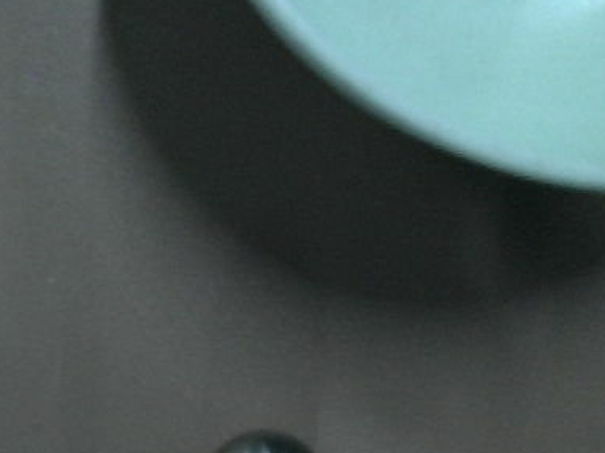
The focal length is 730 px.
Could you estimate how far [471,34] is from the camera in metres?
0.144

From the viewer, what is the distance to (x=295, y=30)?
0.093 metres

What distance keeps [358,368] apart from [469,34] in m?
0.068

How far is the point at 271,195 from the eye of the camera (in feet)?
0.491

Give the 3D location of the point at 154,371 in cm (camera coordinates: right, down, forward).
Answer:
(-3.0, 3.0, 14.6)

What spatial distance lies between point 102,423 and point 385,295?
64mm

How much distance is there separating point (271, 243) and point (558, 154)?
63 mm

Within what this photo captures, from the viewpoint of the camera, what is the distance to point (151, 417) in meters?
0.146

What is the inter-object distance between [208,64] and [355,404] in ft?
0.248

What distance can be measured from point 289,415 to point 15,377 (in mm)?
57

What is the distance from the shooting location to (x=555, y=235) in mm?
158

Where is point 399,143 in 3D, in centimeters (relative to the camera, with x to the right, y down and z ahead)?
(1.9, -1.7, 15.3)

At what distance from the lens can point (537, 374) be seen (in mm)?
158

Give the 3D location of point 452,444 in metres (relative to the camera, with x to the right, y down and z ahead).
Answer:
(0.031, 0.046, 0.155)

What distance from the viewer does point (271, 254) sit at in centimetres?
15.0

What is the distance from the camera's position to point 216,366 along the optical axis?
0.486ft

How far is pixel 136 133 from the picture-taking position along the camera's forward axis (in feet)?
0.478
